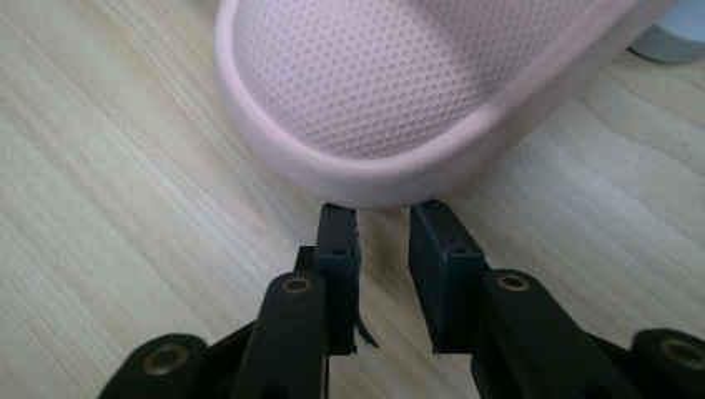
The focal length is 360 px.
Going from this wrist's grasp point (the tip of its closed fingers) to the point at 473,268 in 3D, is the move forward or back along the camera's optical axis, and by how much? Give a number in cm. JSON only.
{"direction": "back", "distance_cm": 4.3}

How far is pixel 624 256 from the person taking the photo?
11.7 cm

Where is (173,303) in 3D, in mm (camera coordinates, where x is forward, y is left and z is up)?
(128, 64, -37)

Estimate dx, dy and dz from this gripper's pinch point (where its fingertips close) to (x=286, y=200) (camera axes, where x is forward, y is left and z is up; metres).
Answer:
(0.016, 0.032, 0.006)

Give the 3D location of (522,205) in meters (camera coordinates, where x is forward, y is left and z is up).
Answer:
(0.121, -0.058, -0.002)

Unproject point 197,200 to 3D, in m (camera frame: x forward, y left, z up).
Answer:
(0.131, 0.056, 0.000)

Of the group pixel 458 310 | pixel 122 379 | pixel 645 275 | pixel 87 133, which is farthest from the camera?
pixel 87 133

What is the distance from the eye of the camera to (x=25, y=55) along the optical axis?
0.141 metres

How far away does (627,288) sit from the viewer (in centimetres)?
11.6

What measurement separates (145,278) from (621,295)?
16.3cm

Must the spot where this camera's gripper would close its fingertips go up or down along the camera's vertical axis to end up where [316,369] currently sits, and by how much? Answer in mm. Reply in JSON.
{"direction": "down", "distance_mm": 16}

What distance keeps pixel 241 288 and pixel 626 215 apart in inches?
5.19

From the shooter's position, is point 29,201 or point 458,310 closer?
point 458,310

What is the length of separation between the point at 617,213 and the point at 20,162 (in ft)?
0.710

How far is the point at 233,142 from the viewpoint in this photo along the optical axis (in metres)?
0.131

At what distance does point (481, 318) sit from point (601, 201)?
0.080 m

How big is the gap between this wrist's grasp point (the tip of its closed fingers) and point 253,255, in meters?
0.048

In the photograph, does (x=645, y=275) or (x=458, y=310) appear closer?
(x=458, y=310)

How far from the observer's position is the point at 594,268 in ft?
0.386

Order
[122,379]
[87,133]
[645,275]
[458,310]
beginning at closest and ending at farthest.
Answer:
[122,379] → [458,310] → [645,275] → [87,133]

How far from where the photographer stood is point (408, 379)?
0.120 metres

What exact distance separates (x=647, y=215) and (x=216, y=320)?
0.150m

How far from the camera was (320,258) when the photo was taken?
0.071m

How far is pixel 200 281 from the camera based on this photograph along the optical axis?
0.421ft

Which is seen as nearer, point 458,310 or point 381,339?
point 458,310

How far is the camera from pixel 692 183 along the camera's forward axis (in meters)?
0.117

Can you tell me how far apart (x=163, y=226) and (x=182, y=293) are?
0.082 ft
